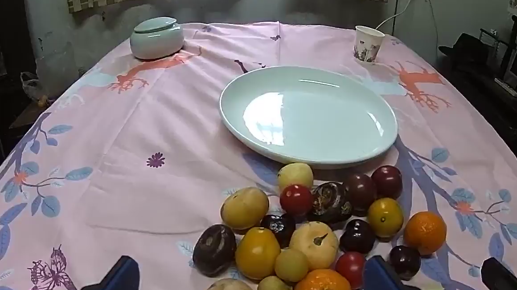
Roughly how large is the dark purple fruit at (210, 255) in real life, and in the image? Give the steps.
Real size ≈ 4.5 cm
Edges: (200, 271), (230, 228)
Size in pixels = √((230 − 200)² + (271 − 228)²) = 52 px
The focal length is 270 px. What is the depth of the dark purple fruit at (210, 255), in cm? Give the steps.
Distance from the camera = focal length × real size / size in pixels = 270 × 4.5 / 52 = 23.4 cm
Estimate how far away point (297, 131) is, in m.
0.368
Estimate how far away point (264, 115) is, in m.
0.393
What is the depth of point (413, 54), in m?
0.627
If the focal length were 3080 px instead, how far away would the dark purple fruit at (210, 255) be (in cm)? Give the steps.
Distance from the camera = focal length × real size / size in pixels = 3080 × 4.5 / 52 = 266.5 cm
